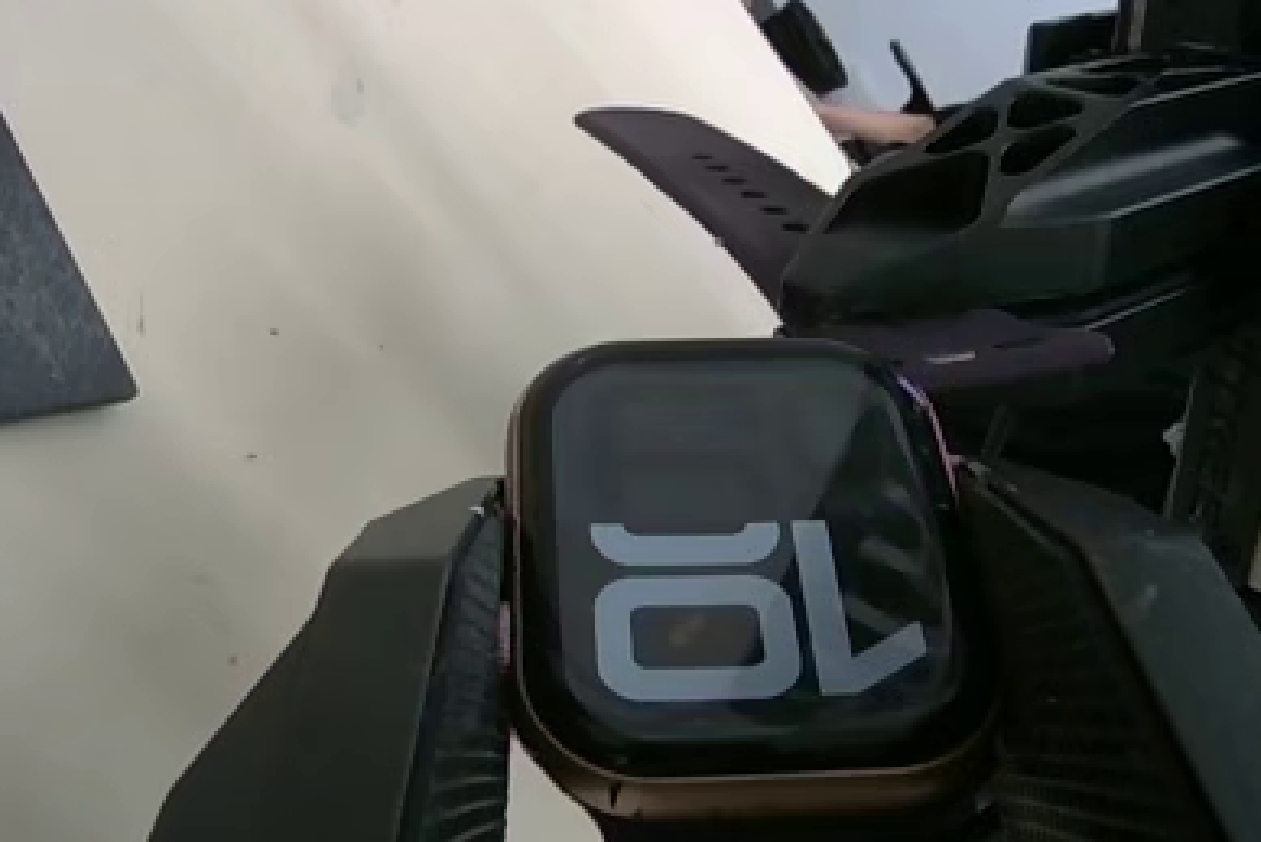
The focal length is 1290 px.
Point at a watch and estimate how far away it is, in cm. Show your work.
Location: (755, 668)
Endpoints: (539, 760), (984, 751)
Apparent size = √((984 − 539)² + (760 − 751)²) = 445 px
True size ≈ 2.9 cm
Depth = focal length × true size ÷ apparent size = 1290 × 2.9 ÷ 445 = 8.4 cm
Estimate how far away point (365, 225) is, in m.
0.274
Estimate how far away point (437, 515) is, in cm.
9.2
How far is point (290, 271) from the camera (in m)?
0.247
